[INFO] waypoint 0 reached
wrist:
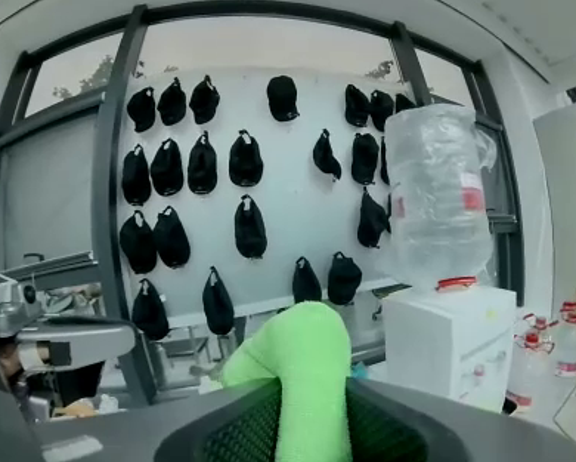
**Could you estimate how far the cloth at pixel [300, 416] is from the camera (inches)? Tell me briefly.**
The depth of the cloth at pixel [300, 416] is 3.0 in.

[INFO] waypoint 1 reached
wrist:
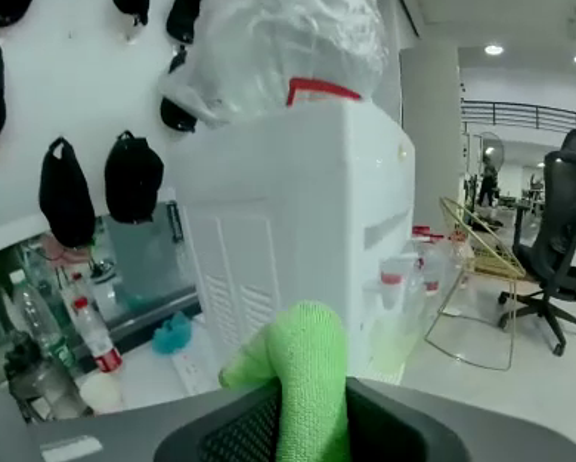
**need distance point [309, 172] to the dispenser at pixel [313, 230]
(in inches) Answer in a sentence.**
Going straight from point [309, 172] to the dispenser at pixel [313, 230] covers 1.7 in.

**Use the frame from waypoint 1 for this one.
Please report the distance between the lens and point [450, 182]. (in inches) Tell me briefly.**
The depth of point [450, 182] is 54.6 in.

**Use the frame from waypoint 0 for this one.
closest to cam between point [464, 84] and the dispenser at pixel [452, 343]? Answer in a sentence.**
Between point [464, 84] and the dispenser at pixel [452, 343], the lens is nearest to the dispenser at pixel [452, 343].

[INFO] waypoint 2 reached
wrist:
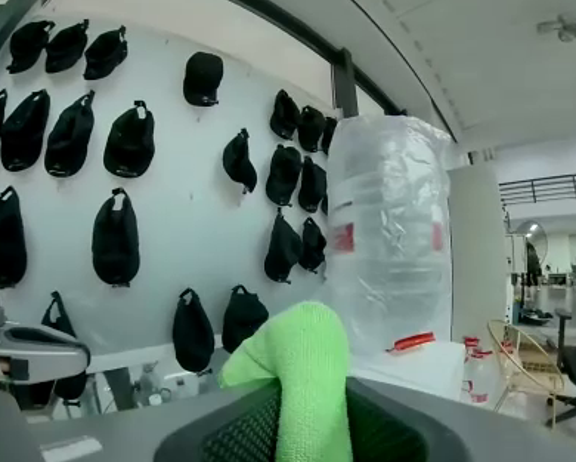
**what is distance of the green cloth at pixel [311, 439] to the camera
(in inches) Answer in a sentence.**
Judging by eye, the green cloth at pixel [311, 439] is 2.6 in from the camera.

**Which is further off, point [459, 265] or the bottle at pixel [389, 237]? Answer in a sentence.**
Comparing the bottle at pixel [389, 237] and point [459, 265], the more distant object is point [459, 265].

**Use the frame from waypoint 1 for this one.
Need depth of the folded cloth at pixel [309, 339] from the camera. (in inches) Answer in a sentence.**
The folded cloth at pixel [309, 339] lies at roughly 3.6 in from the camera.

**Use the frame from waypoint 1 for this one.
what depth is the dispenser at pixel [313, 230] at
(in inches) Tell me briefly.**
The dispenser at pixel [313, 230] sits 6.9 in from the camera.

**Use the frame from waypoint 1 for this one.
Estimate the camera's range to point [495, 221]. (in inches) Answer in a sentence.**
From where the picture was taken, point [495, 221] is about 85.0 in away.

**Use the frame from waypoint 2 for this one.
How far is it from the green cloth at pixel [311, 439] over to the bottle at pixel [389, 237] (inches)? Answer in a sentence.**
Going straight from the green cloth at pixel [311, 439] to the bottle at pixel [389, 237] covers 13.2 in.

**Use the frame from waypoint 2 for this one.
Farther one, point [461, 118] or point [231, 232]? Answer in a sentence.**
Seen from the camera, of point [461, 118] and point [231, 232] the further one is point [461, 118].

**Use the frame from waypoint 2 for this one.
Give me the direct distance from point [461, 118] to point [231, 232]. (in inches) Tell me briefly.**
The distance separating point [461, 118] and point [231, 232] is roughly 129.7 in.

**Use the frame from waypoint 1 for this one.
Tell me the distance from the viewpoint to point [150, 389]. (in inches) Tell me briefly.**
The depth at point [150, 389] is 15.5 in.

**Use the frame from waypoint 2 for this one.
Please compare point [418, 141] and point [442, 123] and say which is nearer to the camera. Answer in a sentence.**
Looking at point [418, 141] and point [442, 123], the camera sits closer to point [418, 141].

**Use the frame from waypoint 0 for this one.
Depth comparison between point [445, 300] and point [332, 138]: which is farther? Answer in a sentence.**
From the camera's viewpoint, the farther of point [445, 300] and point [332, 138] is point [332, 138].

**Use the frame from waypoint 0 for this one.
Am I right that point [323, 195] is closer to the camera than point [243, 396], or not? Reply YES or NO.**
NO

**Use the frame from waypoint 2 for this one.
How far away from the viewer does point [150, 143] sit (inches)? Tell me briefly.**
Looking through the camera, point [150, 143] is about 24.9 in away.

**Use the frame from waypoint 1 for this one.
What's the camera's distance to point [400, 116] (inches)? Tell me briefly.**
The depth at point [400, 116] is 60.6 in.

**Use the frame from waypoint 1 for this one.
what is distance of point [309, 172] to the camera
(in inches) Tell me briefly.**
The photo places point [309, 172] at a depth of 6.5 in.

